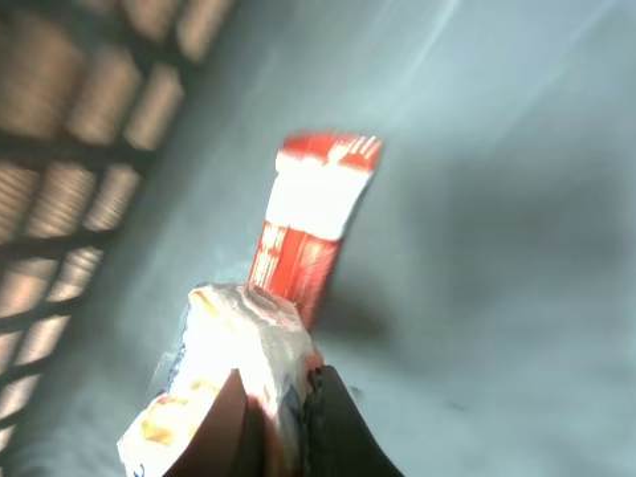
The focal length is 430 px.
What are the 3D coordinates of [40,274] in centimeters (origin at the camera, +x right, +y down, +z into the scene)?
(-9.7, 1.3, 14.2)

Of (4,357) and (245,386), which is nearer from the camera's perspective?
(245,386)

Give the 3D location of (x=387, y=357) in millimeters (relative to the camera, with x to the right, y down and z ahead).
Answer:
(26, 44, 164)

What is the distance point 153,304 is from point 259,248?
55mm

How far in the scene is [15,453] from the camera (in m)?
0.198

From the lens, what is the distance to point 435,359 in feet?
0.526

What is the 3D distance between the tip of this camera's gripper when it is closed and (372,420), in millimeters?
90

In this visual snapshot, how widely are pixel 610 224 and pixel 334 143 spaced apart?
89mm

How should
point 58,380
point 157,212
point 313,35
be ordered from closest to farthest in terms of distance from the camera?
point 313,35
point 157,212
point 58,380

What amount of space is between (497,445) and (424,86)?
5.16 inches

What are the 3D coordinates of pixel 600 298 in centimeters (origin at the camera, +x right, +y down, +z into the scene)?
(9.0, 1.9, 14.3)

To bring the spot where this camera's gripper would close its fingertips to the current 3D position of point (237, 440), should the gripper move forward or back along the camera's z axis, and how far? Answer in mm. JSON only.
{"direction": "back", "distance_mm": 32}

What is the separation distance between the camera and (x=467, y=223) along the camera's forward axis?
14.7 centimetres

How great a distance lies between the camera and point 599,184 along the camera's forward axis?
136mm

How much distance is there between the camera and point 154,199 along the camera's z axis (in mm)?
162

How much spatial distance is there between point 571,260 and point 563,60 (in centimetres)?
6.1

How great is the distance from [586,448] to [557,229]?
0.080 m

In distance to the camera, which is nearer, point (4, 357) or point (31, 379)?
point (4, 357)

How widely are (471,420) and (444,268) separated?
6.0cm

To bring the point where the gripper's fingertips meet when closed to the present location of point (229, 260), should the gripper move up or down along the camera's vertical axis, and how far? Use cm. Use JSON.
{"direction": "up", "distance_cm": 2.6}

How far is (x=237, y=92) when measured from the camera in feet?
0.493

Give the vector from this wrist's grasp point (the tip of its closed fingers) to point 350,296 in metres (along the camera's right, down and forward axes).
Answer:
(0.020, -0.013, 0.066)

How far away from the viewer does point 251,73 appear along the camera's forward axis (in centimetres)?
14.8

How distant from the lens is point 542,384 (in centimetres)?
15.4

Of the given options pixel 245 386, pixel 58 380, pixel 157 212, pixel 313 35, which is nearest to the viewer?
pixel 245 386

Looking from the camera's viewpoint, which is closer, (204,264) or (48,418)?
(204,264)

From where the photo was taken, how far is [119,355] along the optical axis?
184 mm
